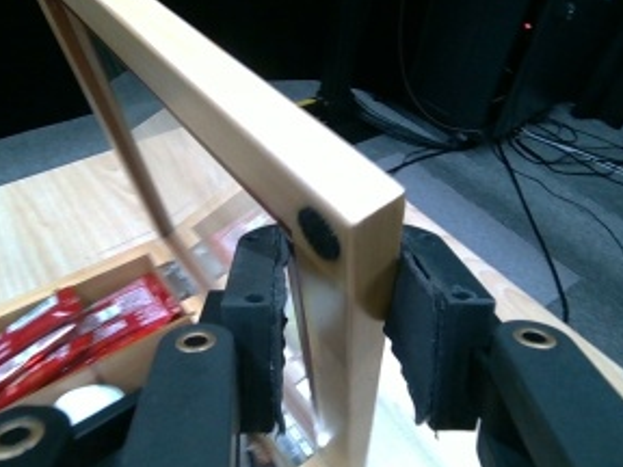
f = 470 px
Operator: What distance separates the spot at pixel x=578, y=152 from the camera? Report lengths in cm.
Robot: Around 180.4 centimetres.
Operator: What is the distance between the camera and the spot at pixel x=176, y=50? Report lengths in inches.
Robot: Approximately 4.2 inches.
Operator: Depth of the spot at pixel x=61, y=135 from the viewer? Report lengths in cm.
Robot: Depth: 149.1 centimetres.
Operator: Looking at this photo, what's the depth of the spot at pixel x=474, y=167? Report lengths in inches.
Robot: I'd say 66.2 inches.
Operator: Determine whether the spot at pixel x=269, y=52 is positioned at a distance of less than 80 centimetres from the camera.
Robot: no
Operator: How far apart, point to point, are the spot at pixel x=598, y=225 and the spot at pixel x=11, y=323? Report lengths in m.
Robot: 1.652 metres
